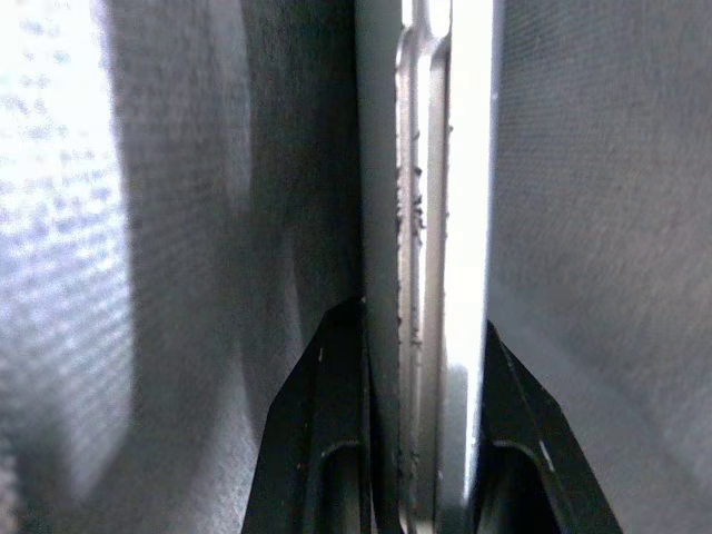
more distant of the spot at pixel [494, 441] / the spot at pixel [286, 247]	spot at pixel [286, 247]
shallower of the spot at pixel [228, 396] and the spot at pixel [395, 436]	spot at pixel [395, 436]
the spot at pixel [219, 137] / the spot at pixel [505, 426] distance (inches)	2.4
